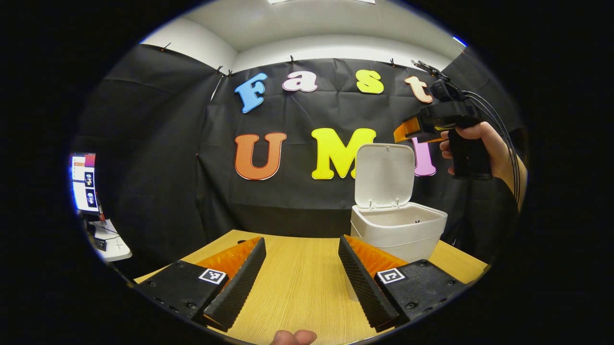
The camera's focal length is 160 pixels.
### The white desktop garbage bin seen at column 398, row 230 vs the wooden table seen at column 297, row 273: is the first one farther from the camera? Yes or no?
no

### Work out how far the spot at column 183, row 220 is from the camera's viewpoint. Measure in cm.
Close to 65 cm.

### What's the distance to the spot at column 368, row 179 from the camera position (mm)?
409 mm, roughly.

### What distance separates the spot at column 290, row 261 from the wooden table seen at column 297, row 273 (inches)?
Straight line: 3 in.

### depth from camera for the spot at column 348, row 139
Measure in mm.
About 814 mm from the camera.

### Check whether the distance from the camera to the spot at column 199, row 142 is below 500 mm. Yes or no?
no

